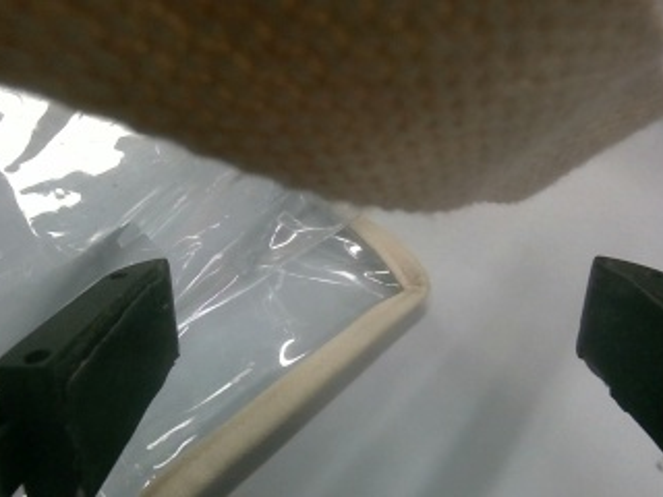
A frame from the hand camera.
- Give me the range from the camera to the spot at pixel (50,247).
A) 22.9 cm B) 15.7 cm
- B)
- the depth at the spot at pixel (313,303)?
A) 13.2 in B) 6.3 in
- B)
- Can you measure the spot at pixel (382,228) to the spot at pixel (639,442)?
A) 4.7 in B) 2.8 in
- A)
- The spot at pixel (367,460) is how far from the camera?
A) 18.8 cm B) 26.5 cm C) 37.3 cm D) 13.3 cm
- D)
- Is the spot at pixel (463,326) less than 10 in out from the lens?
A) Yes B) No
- A)
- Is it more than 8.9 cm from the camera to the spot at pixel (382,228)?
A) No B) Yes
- B)
